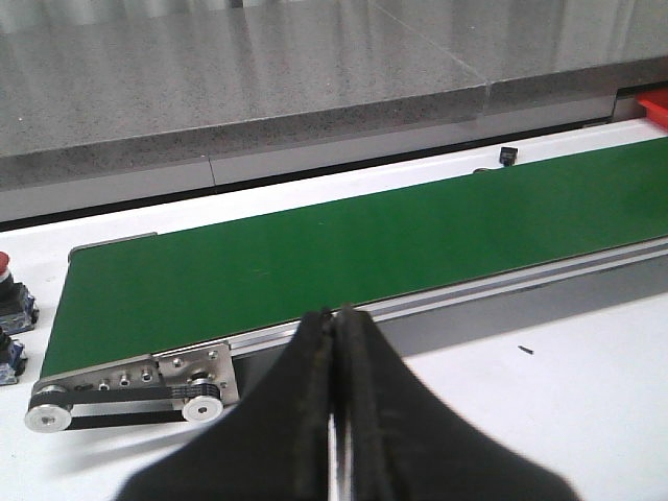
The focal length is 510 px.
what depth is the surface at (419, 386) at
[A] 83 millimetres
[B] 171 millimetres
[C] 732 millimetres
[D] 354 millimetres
A
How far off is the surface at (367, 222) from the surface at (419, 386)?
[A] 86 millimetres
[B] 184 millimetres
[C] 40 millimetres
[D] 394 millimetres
D
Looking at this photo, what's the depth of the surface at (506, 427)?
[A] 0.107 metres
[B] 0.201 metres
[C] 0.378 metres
C
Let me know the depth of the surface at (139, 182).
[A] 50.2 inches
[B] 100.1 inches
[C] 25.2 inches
C
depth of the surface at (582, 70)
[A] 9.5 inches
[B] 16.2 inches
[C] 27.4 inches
C
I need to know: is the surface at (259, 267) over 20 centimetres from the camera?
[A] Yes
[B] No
A
